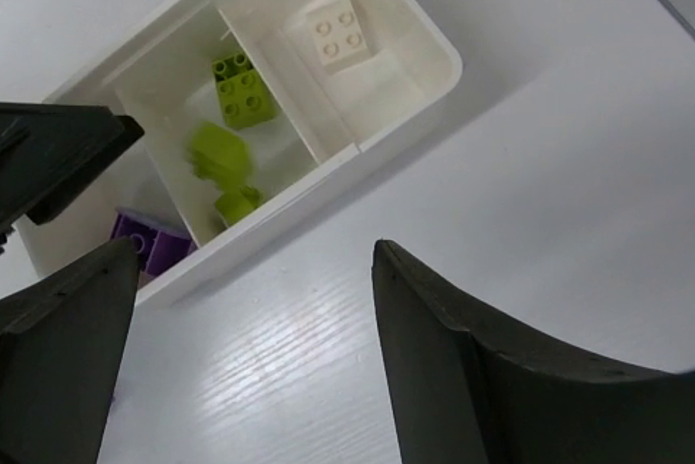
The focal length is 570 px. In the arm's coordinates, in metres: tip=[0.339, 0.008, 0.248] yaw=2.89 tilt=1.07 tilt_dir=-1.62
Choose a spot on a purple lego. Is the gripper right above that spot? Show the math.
Purple lego: pixel (163, 246)
Going straight down, the gripper lands at: (396, 267)
Error right in the image: about -0.142 m
Error up in the image: about 0.013 m
Image right, in the arm's axes = (cos(yaw), sin(yaw)) = (cos(2.89), sin(2.89)) = (-0.969, 0.249)
Image up, in the arm's axes = (-sin(yaw), cos(yaw)) = (-0.249, -0.969)
Move = error right * image right + error up * image up = -0.142 * (-0.969, 0.249) + 0.013 * (-0.249, -0.969) = (0.134, -0.048) m
Goal = tip + move = (0.339, 0.008) + (0.134, -0.048) = (0.473, -0.040) m
Distance to move = sqrt(0.134^2 + (-0.048)^2) = 0.142 m
Lined up (within 0.02 m)? 0.142 >= 0.02, so no
